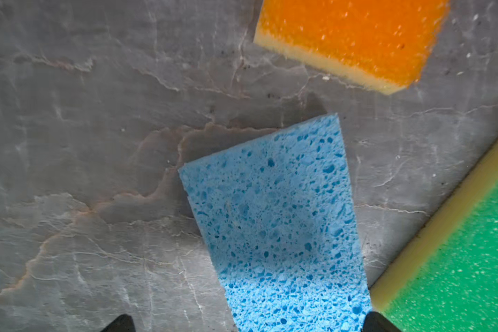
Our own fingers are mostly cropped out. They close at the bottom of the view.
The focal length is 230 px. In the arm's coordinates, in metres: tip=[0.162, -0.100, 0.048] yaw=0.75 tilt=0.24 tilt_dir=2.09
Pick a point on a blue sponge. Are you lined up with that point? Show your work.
Blue sponge: pixel (269, 192)
Spot straight below the gripper: (246, 287)
Error right in the image ≈ 0.012 m
Error up in the image ≈ 0.048 m
Image right, in the arm's axes = (cos(yaw), sin(yaw)) = (cos(0.75), sin(0.75)) = (0.732, 0.682)
Image up, in the arm's axes = (-sin(yaw), cos(yaw)) = (-0.682, 0.732)
Move = error right × image right + error up × image up = 0.012 × (0.732, 0.682) + 0.048 × (-0.682, 0.732) = (-0.024, 0.043) m
Goal = tip + move = (0.162, -0.100) + (-0.024, 0.043) = (0.138, -0.057) m
Distance to move = √((-0.024)² + 0.043²) = 0.049 m
Lined up (within 0.02 m)? 0.049 ≥ 0.02, so no
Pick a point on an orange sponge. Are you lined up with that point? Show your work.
Orange sponge: pixel (369, 40)
Spot straight below the gripper: (246, 287)
Error right in the image ≈ 0.049 m
Error up in the image ≈ 0.106 m
Image right, in the arm's axes = (cos(yaw), sin(yaw)) = (cos(0.75), sin(0.75)) = (0.732, 0.682)
Image up, in the arm's axes = (-sin(yaw), cos(yaw)) = (-0.682, 0.732)
Move = error right × image right + error up × image up = 0.049 × (0.732, 0.682) + 0.106 × (-0.682, 0.732) = (-0.036, 0.111) m
Goal = tip + move = (0.162, -0.100) + (-0.036, 0.111) = (0.126, 0.011) m
Distance to move = √((-0.036)² + 0.111²) = 0.117 m
Lined up (within 0.02 m)? 0.117 ≥ 0.02, so no
